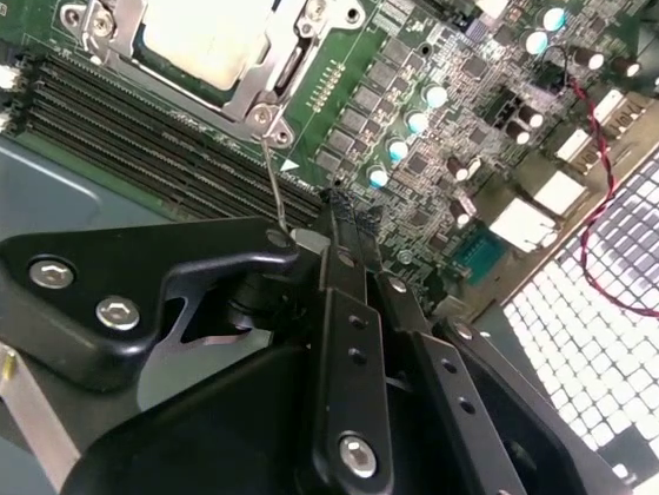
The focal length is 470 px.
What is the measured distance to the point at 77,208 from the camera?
0.195 metres

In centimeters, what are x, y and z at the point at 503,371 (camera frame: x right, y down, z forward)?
(3.9, 2.8, 10.7)

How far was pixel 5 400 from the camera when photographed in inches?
2.87

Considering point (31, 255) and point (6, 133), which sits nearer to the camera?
point (31, 255)

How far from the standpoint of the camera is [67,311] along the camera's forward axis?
0.065m

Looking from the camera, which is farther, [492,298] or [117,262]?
[492,298]

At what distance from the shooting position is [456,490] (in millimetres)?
68

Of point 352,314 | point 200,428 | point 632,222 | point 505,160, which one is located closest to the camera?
point 200,428

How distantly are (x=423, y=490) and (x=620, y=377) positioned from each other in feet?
0.350

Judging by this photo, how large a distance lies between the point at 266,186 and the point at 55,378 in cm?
15.5

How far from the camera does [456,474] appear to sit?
0.069 metres

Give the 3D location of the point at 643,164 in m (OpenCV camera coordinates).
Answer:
(0.115, -0.030, 0.176)

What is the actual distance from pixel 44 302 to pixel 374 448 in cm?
5.1

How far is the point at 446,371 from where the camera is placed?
3.54 inches

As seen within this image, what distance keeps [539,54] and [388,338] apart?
146 mm

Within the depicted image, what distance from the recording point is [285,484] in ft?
0.199

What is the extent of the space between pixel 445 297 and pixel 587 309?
0.064 metres

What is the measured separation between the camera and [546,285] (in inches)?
7.51

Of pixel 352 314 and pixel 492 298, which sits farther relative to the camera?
pixel 492 298

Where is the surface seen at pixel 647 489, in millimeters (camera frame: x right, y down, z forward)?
(84, 64, 124)

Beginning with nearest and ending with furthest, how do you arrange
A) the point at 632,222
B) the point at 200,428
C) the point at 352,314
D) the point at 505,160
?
the point at 200,428 → the point at 352,314 → the point at 632,222 → the point at 505,160

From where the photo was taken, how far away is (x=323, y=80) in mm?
193
